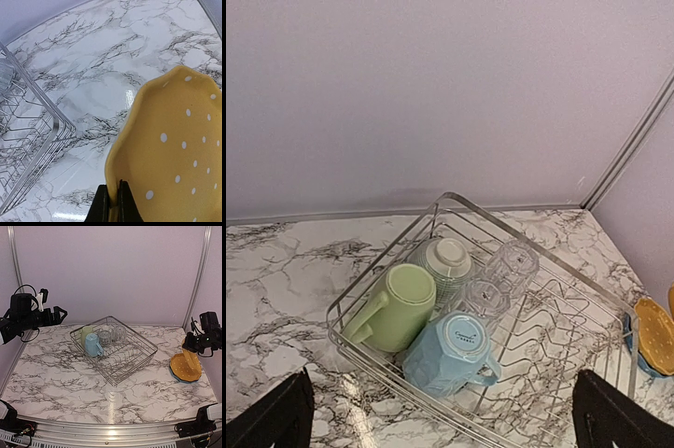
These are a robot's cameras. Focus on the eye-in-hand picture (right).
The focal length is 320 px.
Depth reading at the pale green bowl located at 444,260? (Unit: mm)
about 451 mm
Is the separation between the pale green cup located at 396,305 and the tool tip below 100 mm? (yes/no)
no
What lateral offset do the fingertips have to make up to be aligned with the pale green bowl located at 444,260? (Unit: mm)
right by 6 mm
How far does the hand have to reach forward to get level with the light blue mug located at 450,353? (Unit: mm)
about 152 mm
